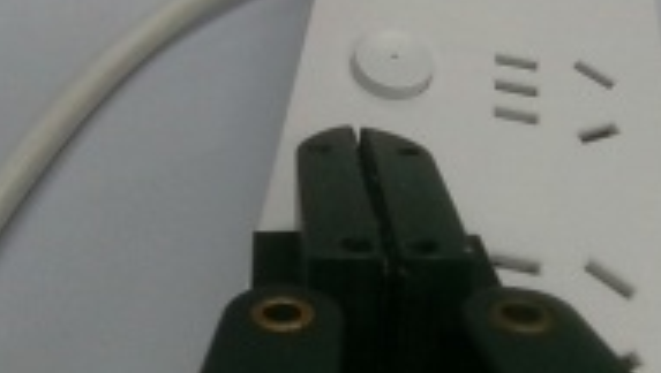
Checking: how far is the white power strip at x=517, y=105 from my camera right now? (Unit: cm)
13.5 cm
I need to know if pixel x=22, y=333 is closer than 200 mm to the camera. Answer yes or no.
Yes
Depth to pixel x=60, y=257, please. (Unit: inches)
5.6 in
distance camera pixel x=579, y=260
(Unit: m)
0.118 m
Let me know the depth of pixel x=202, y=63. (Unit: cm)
17.3 cm
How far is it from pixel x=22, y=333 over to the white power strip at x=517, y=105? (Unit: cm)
9.7 cm
